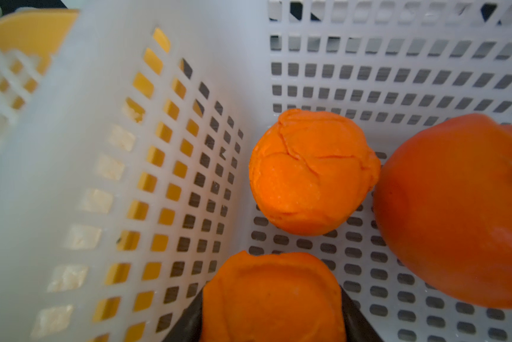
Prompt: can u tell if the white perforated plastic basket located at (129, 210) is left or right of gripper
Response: It's left for the white perforated plastic basket located at (129, 210).

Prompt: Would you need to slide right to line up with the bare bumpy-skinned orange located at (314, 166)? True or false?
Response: true

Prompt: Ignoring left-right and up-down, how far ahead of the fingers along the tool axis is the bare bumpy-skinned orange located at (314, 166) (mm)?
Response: The bare bumpy-skinned orange located at (314, 166) is 17 mm ahead.

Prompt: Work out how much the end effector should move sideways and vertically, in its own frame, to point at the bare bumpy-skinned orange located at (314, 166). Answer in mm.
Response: The in-plane displacement from the gripper axis to the bare bumpy-skinned orange located at (314, 166) amounts to 17 mm right and 54 mm up.

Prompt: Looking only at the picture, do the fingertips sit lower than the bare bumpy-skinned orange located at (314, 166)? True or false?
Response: True.

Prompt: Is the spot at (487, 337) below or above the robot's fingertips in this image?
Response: The spot at (487, 337) appears below the robot's fingertips in the image.

